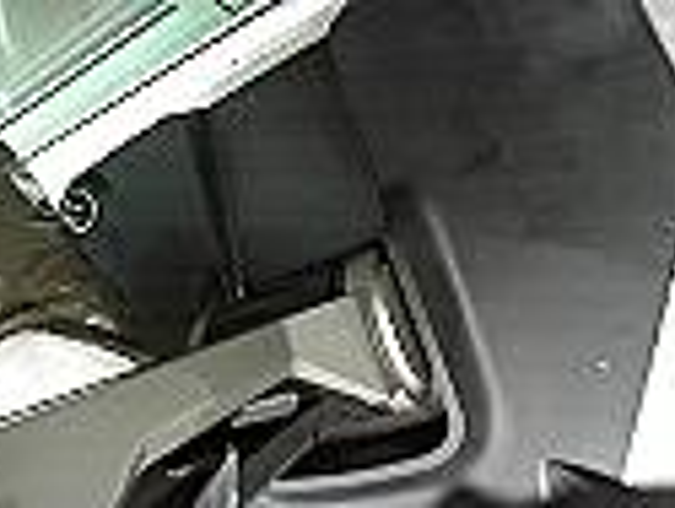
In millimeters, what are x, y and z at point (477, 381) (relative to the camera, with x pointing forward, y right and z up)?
(378, 107, -97)

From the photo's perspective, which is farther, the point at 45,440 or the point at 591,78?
the point at 591,78

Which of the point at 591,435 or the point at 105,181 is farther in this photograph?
the point at 105,181

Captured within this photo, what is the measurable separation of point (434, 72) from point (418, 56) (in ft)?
0.07

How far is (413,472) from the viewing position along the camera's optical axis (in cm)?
37.2

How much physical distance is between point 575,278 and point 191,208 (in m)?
0.37

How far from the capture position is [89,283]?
1.129ft

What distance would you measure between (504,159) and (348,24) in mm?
190

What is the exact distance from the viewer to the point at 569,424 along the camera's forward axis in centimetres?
35.9

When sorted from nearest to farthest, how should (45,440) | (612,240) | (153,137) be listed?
(45,440) → (612,240) → (153,137)

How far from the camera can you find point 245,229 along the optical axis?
48.7 centimetres

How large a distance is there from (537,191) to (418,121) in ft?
0.36

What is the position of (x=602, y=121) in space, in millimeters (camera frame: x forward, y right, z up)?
(360, 192, 96)

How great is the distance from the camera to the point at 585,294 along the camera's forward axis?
0.36 metres

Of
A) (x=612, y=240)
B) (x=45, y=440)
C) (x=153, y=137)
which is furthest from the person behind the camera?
(x=153, y=137)

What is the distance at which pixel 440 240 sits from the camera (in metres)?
0.40

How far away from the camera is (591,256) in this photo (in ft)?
1.17

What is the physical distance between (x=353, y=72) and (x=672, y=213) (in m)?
0.27

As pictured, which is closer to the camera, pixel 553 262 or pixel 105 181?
pixel 553 262

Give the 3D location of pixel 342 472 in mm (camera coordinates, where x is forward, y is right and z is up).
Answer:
(393, 4, -176)

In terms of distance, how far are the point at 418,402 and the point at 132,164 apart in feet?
1.34

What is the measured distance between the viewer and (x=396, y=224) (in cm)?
41.0

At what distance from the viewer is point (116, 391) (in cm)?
16.3
